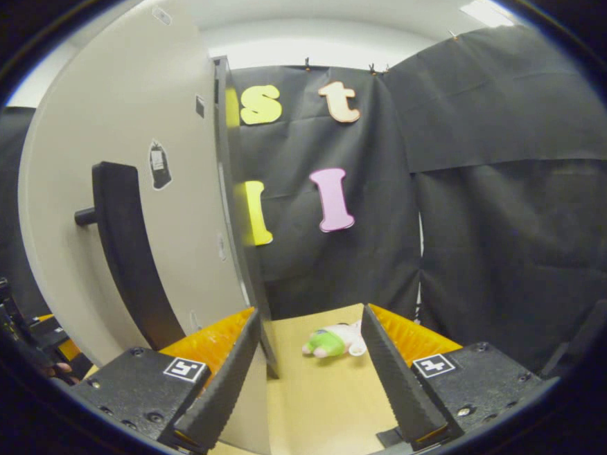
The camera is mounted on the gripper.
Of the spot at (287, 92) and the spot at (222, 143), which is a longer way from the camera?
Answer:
spot at (287, 92)
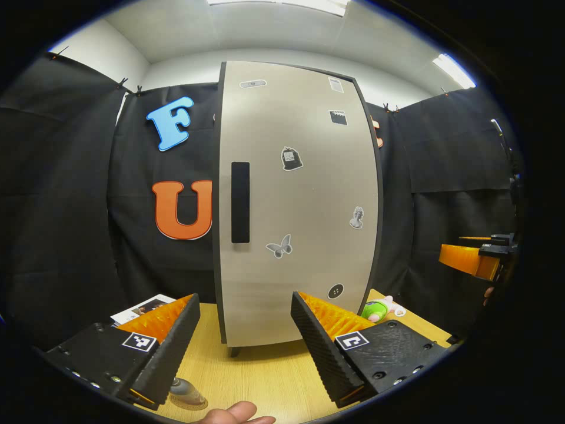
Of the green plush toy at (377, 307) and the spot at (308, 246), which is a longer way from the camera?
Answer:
green plush toy at (377, 307)
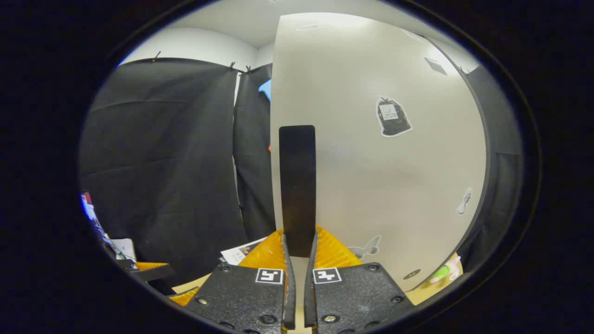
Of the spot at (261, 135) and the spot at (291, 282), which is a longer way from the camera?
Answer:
spot at (261, 135)
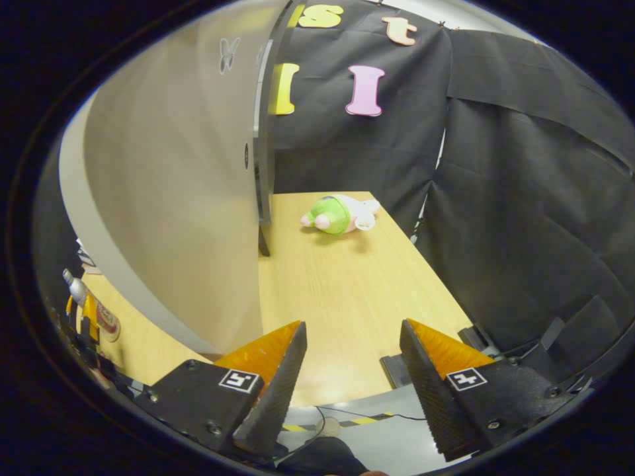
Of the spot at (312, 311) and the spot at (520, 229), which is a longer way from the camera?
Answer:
spot at (520, 229)
